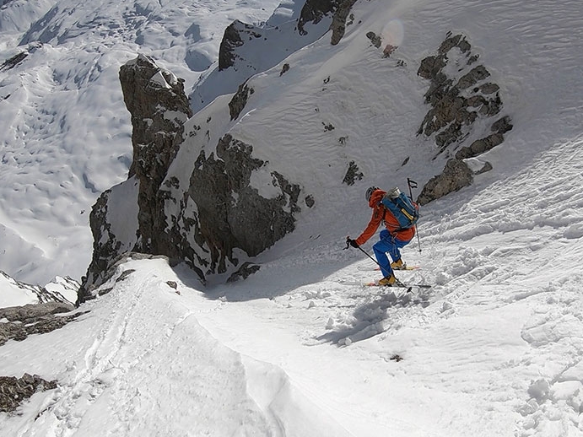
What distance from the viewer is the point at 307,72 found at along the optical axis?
29546 mm

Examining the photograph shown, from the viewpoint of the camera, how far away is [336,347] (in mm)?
9518

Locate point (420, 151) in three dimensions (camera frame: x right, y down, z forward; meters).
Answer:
(5.74, -2.98, 20.97)

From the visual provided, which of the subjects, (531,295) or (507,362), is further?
(531,295)

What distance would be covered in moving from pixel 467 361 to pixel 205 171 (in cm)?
2348

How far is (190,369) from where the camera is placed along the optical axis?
833 cm

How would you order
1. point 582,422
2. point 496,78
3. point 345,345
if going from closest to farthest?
point 582,422
point 345,345
point 496,78

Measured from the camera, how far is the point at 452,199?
15.7m

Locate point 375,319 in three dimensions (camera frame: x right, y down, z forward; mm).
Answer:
(1843, 2203, 10234)

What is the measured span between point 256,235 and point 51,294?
45.5m

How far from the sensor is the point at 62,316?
47.4 feet

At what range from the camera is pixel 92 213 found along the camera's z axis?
151 feet

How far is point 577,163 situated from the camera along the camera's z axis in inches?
506

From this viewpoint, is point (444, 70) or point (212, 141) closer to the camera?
point (444, 70)

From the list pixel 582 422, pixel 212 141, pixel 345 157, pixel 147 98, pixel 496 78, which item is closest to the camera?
pixel 582 422

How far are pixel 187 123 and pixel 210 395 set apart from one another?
3081 cm

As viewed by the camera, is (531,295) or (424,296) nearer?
(531,295)

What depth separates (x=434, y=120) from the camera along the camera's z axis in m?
20.9

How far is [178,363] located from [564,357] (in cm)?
637

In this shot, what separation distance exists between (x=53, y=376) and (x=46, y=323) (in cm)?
507

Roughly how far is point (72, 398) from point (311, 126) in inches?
793

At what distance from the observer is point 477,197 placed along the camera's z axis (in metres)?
14.7

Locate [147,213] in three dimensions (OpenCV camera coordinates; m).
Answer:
(-11.29, -0.35, 37.11)
